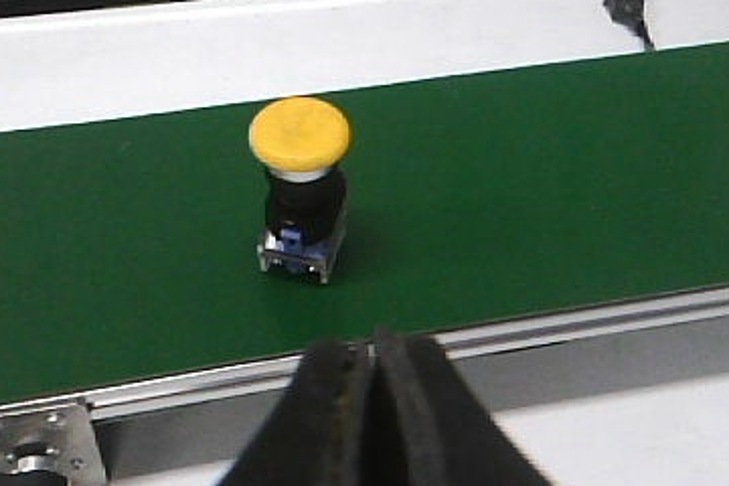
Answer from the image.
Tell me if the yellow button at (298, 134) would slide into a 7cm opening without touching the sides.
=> yes
